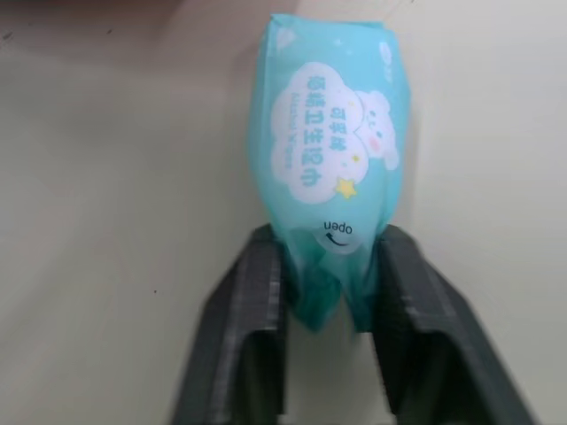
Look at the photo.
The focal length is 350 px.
the teal wipes packet width, estimated: 0.04 m
camera depth of the teal wipes packet: 0.08 m
